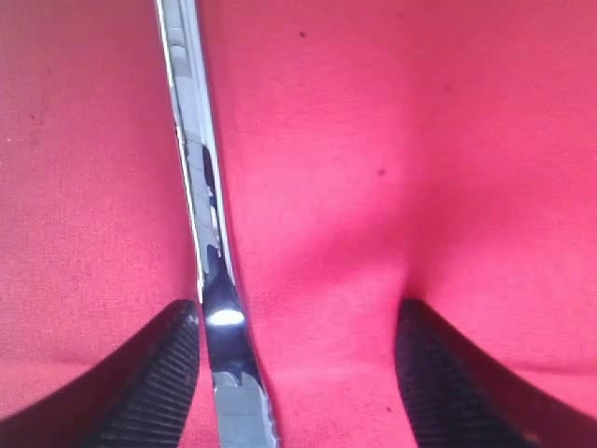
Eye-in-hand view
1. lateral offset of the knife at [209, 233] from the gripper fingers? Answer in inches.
1.0in to the left.
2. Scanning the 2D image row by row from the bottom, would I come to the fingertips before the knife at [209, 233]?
Yes.
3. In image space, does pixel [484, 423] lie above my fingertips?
No.
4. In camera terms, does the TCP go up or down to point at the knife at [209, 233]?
Up.
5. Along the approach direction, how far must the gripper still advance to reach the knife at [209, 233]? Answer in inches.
Approx. 0.4in.
